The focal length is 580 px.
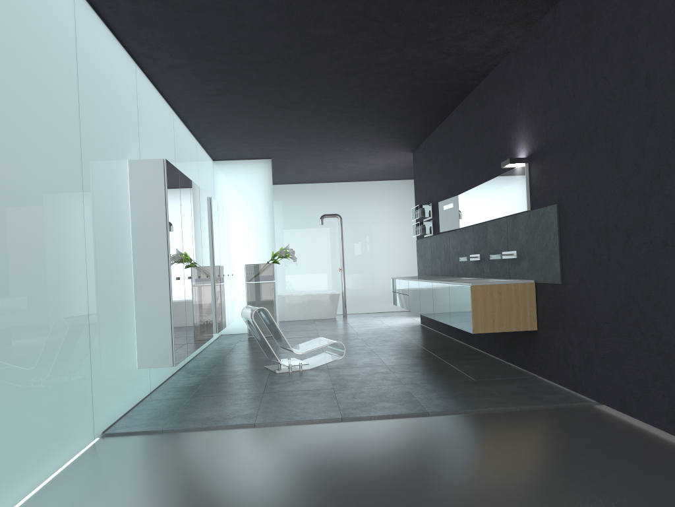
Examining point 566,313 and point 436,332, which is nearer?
point 566,313

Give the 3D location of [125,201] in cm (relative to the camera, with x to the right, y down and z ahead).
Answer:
(-219, -67, 605)

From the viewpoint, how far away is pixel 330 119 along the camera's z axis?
9660 mm

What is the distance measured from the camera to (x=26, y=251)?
12.4 ft

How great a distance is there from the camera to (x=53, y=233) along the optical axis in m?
4.22

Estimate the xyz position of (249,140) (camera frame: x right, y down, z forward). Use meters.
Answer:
(-1.65, -2.35, 10.97)

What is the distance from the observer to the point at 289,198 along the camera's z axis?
16598mm

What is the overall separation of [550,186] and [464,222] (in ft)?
9.95

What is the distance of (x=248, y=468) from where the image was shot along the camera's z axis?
4.01 metres

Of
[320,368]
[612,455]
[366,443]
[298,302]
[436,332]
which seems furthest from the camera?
[298,302]

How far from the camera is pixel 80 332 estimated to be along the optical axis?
466 centimetres

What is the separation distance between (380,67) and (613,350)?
4319 mm

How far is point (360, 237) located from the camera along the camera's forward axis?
16717mm

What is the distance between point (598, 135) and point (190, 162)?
22.4 feet

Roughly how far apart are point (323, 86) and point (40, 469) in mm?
5807

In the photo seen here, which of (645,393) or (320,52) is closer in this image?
(645,393)

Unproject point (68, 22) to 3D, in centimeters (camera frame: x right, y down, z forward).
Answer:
(-217, -197, 472)

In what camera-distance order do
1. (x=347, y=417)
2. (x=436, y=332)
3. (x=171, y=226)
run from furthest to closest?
1. (x=436, y=332)
2. (x=171, y=226)
3. (x=347, y=417)

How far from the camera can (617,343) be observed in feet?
16.0

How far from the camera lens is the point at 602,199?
5009 millimetres

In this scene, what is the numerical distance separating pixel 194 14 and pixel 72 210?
228cm

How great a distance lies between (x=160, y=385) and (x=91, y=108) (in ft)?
11.3

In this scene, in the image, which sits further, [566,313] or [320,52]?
[320,52]
